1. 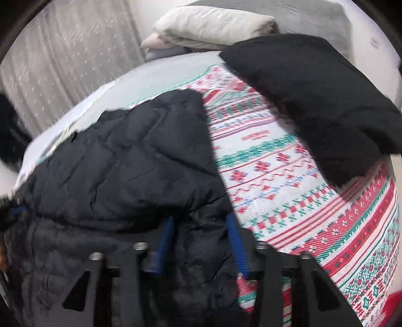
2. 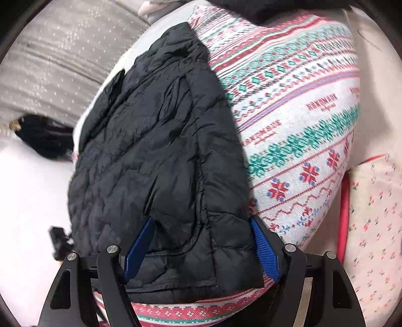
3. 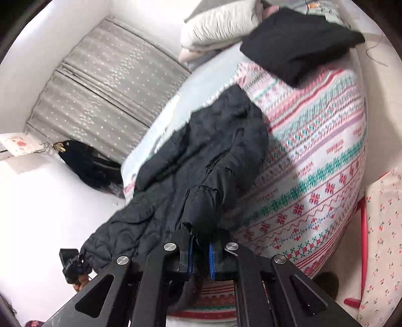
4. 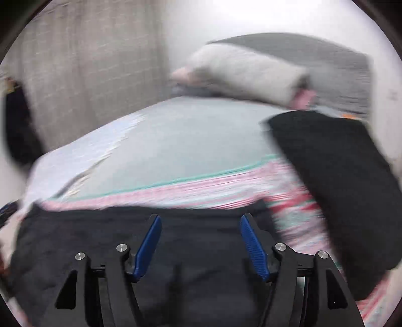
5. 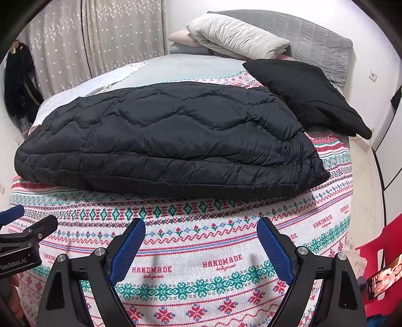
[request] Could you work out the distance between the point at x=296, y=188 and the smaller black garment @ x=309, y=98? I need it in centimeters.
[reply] 32.9 cm.
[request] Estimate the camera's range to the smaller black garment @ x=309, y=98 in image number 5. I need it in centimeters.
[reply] 31.2 cm.
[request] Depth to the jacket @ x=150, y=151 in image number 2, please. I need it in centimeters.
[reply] 15.8 cm.
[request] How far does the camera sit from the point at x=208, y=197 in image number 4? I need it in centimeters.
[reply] 34.8 cm.
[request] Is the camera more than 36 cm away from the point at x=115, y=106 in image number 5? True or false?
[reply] False.
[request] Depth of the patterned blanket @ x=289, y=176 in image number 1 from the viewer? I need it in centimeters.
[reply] 14.5 cm.
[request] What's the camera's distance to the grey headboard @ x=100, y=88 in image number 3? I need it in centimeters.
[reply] 177.2 cm.
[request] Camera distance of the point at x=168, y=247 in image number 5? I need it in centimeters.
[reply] 14.6 cm.
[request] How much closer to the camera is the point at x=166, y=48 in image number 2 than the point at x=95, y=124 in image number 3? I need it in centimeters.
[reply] 164.4 cm.
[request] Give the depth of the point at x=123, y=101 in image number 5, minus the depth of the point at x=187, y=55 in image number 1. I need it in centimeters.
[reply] -63.1 cm.
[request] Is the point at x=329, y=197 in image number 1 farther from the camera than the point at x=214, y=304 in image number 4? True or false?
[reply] False.
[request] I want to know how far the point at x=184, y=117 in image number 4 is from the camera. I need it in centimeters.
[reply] 83.2 cm.
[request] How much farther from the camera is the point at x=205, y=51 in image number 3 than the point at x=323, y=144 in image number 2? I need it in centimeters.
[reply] 113.4 cm.
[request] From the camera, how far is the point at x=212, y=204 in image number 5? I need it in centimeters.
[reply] 18.3 cm.
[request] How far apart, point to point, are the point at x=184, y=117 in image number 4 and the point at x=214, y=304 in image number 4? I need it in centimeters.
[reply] 85.0 cm.
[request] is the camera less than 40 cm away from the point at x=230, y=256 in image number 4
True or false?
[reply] True.
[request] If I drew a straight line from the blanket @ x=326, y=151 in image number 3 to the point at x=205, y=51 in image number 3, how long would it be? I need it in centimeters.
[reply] 163.9 cm.
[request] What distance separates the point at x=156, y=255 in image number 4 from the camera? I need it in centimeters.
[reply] 22.4 cm.
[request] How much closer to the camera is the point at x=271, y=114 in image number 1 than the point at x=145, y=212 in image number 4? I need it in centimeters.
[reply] 10.2 cm.
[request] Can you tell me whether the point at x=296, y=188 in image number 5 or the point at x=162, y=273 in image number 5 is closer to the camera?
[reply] The point at x=162, y=273 in image number 5.
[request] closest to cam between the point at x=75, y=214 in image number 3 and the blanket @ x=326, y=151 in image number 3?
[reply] The blanket @ x=326, y=151 in image number 3.
